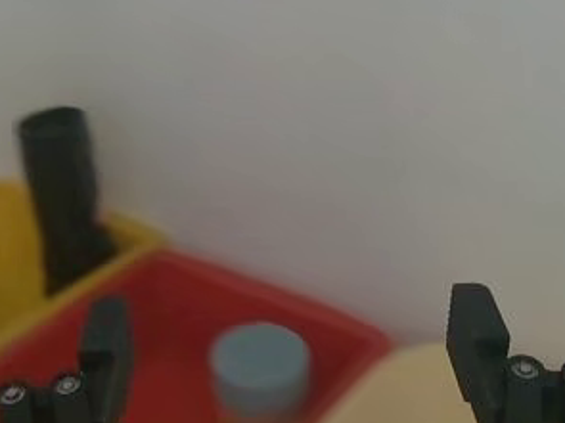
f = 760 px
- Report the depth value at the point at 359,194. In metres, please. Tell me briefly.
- Somewhere near 0.422 metres.
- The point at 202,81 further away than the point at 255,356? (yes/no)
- Yes
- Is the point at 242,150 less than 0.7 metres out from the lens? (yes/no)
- Yes
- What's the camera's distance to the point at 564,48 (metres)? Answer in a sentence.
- That's 0.319 metres.
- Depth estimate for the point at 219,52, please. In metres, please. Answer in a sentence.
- It's about 0.440 metres away.
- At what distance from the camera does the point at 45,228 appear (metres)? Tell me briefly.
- Maybe 0.475 metres.
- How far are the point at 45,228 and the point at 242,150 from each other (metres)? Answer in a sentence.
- They're about 0.136 metres apart.
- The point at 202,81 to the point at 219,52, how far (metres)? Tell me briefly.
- Roughly 0.026 metres in a straight line.
